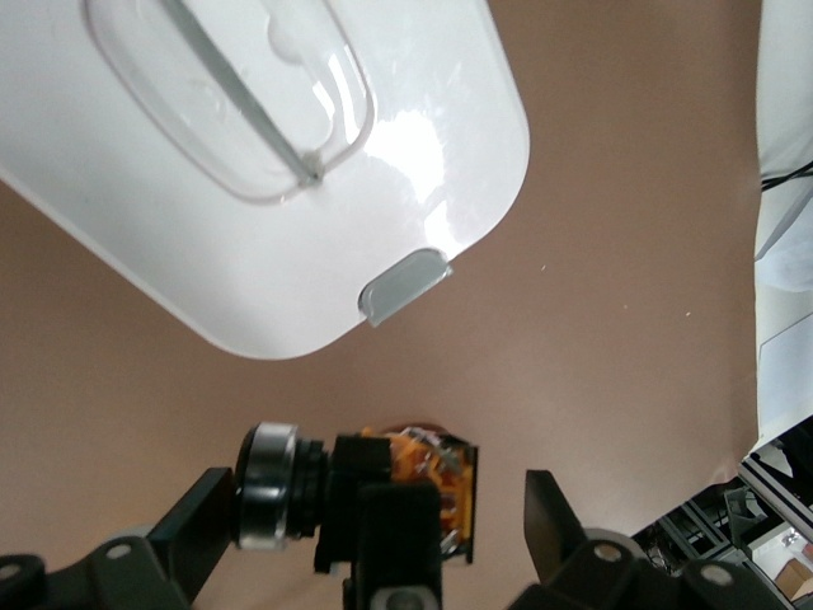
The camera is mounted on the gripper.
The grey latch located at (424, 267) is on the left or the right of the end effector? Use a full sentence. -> For alignment with the grey latch located at (424, 267), the direction of travel is right.
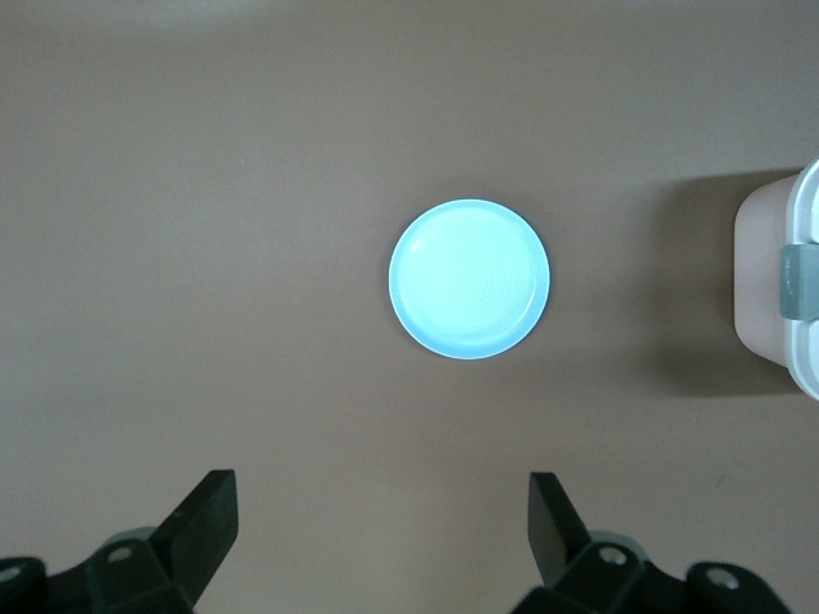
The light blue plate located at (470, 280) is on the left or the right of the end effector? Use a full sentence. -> For alignment with the light blue plate located at (470, 280), the direction of travel is right.
